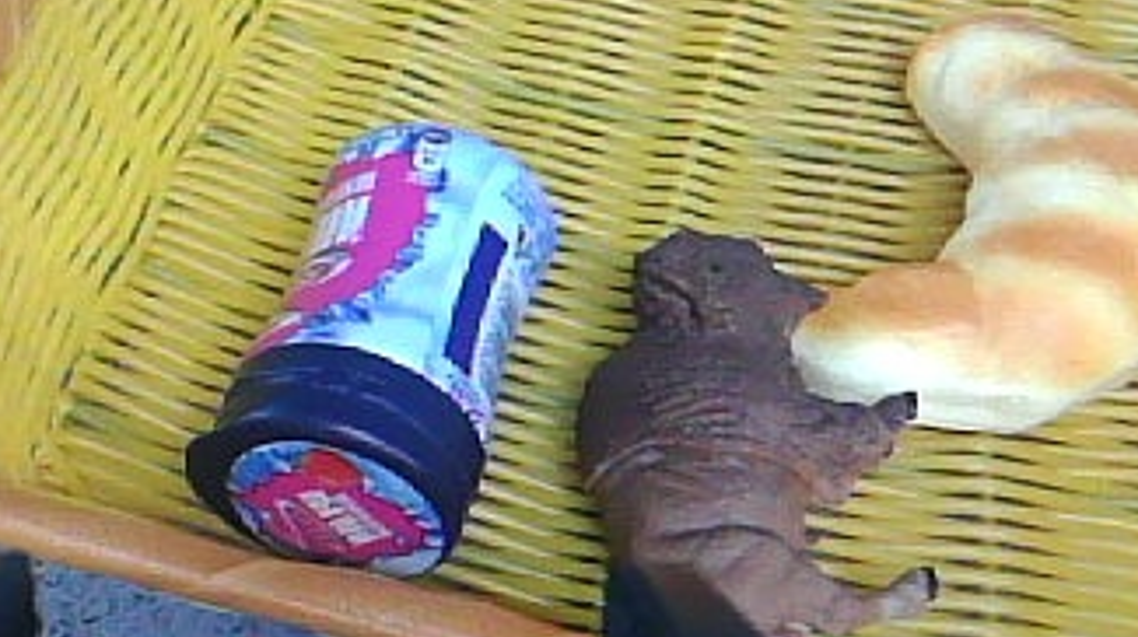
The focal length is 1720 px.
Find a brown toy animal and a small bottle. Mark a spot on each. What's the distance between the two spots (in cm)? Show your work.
Brown toy animal: at (705, 446), depth ≈ 31.3 cm
Small bottle: at (341, 453), depth ≈ 28.6 cm
Gap across the image ≈ 6.6 cm
Depth gap = 31.3 - 28.6 = 2.7 cm
Total distance = √(gap across the image² + depth gap²) = √(6.6² + 2.7²) = 7.1 cm
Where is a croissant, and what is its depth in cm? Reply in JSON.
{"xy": [1073, 278], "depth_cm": 33.0}
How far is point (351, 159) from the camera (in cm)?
33.6
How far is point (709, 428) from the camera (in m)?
0.31
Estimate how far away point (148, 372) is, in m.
0.34
